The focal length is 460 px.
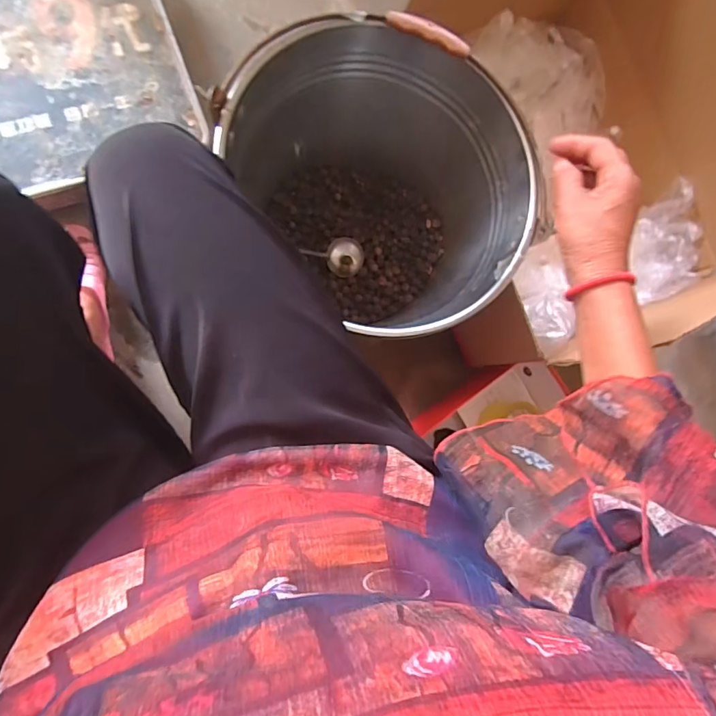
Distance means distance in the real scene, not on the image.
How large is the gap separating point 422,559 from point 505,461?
11.9 cm

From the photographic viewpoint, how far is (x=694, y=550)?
24.6 cm

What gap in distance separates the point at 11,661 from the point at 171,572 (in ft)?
0.306

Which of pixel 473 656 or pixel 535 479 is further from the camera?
pixel 535 479

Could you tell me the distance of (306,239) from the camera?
0.695 metres

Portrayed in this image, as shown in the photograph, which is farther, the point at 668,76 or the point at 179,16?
the point at 179,16

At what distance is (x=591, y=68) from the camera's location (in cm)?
68.6

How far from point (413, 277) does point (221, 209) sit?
0.399 meters

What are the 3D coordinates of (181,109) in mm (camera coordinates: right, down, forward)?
(-245, -344, 630)

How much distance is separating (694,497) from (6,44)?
874 mm

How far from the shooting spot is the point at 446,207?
655mm

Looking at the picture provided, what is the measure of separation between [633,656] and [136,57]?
0.793 m

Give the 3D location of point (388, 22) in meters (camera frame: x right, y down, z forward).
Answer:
(0.031, -0.339, 0.467)

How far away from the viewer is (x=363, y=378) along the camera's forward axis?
0.381 m

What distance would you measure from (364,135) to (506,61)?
0.217m

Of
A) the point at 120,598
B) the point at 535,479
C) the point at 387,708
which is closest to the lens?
the point at 387,708

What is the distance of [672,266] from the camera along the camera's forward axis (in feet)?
2.319

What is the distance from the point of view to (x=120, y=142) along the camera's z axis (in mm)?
345

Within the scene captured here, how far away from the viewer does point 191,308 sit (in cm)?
33.8

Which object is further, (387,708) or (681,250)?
(681,250)

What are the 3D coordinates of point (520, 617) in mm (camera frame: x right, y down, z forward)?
(64, 102, 182)

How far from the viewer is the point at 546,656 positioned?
0.525ft

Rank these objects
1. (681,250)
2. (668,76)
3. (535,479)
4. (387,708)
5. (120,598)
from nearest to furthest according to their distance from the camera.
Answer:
(387,708)
(120,598)
(535,479)
(668,76)
(681,250)
